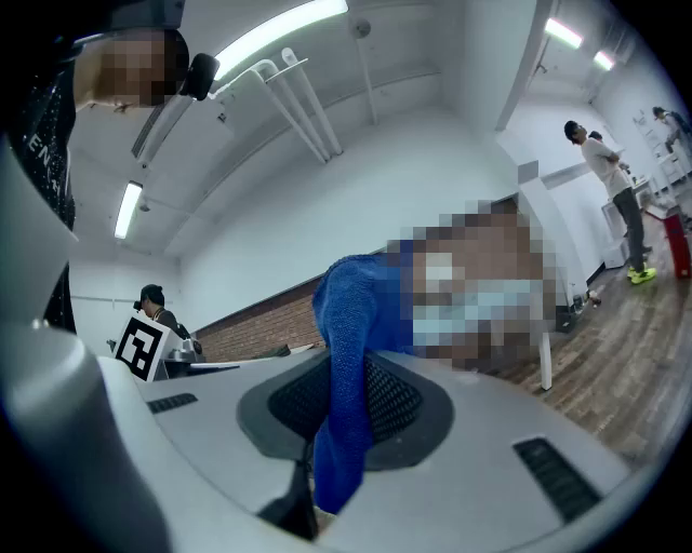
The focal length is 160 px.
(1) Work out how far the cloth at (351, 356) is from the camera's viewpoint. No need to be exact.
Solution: approx. 9 centimeters
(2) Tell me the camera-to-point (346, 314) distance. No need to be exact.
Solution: approx. 10 centimeters
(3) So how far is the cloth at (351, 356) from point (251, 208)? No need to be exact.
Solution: approx. 271 centimeters
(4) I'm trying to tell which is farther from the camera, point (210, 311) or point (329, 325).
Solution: point (210, 311)
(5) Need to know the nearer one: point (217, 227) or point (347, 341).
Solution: point (347, 341)
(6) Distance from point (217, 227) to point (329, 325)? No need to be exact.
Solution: approx. 332 centimeters
